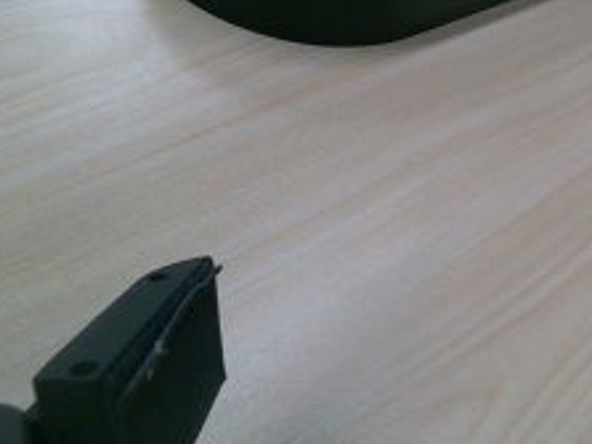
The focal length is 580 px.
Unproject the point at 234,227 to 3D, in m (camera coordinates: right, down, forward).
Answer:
(-0.018, 0.002, 0.177)

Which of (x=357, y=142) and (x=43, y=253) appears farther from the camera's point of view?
(x=357, y=142)

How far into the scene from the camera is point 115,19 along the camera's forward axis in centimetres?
22.4

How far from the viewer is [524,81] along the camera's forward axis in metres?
0.238

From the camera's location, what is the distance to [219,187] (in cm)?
18.5

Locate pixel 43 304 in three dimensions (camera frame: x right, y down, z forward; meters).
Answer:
(-0.064, 0.021, 0.157)

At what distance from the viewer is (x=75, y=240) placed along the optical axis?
0.169 metres

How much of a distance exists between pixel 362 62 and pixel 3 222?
13.7cm

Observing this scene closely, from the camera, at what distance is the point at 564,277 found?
18.0 centimetres

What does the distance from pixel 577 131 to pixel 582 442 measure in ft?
0.426

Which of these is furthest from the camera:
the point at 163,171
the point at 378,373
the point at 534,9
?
the point at 534,9

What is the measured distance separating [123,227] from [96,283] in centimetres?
1.9

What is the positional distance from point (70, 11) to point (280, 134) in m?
0.090

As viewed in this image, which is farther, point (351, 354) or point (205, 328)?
point (351, 354)

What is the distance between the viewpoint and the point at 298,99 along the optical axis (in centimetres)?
21.2

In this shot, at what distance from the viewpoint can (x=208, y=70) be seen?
21.5 centimetres

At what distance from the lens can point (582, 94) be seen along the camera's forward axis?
0.782 ft

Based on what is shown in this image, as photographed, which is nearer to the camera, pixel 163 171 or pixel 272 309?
pixel 272 309

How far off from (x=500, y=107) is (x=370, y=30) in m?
0.060

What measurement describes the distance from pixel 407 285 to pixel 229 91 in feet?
0.308

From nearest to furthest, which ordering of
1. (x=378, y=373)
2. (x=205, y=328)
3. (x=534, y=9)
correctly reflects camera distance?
1. (x=205, y=328)
2. (x=378, y=373)
3. (x=534, y=9)

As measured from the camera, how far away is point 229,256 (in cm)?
17.1

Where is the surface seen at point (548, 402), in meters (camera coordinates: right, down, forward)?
(0.072, 0.052, 0.154)
